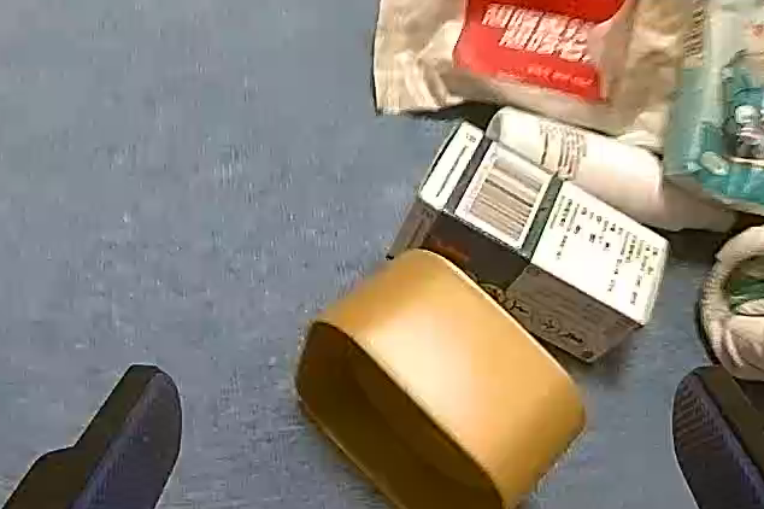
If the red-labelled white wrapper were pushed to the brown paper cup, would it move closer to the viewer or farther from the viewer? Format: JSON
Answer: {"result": "closer"}
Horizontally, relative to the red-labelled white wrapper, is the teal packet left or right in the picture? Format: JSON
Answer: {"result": "right"}
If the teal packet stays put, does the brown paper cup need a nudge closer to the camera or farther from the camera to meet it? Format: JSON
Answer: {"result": "farther"}
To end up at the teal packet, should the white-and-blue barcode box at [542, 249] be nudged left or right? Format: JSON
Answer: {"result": "right"}
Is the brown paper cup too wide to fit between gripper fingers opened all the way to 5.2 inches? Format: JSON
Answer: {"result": false}
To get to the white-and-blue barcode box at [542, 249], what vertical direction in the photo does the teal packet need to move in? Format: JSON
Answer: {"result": "down"}
